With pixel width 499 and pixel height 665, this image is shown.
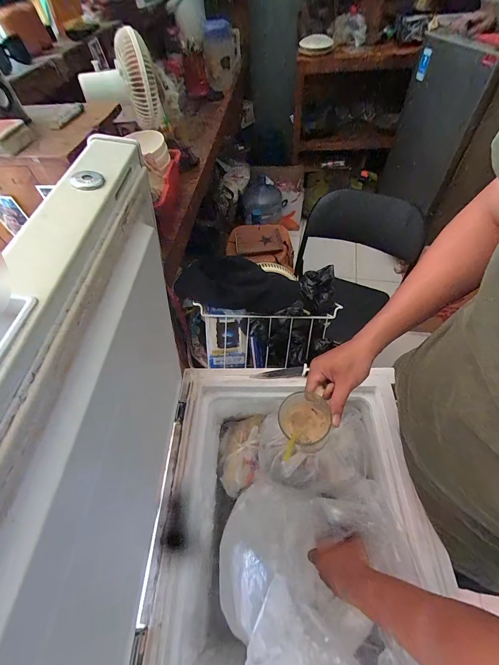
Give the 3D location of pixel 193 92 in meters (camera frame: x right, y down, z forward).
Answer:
(-0.256, -1.105, 1.298)

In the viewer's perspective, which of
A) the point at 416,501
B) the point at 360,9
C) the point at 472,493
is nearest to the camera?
the point at 472,493

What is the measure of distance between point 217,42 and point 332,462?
171.1 centimetres

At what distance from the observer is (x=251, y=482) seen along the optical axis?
60.3 centimetres

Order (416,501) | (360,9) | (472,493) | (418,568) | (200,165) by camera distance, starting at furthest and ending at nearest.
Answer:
(360,9), (200,165), (416,501), (418,568), (472,493)

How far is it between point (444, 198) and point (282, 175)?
1.098 meters

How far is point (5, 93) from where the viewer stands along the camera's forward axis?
41.2cm

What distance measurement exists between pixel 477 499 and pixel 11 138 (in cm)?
73.0

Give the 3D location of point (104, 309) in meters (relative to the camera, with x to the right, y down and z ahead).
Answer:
(-0.103, -0.016, 0.200)

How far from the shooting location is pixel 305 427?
42.1 centimetres

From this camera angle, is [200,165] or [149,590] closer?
[149,590]

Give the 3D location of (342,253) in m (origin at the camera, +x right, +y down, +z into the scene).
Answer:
(0.593, -0.505, 1.791)

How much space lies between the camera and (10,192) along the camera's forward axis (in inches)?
16.75

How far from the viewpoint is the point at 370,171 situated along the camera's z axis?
6.433 feet

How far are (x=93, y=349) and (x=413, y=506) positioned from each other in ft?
1.813

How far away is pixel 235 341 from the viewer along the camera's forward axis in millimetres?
703

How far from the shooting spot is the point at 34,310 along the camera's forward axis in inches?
5.93

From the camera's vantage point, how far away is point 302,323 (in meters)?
0.694

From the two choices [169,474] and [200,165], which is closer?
[169,474]

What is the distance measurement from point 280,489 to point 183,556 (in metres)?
0.200

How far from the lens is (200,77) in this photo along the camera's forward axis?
135.0cm

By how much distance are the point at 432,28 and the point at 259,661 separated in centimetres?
234.3
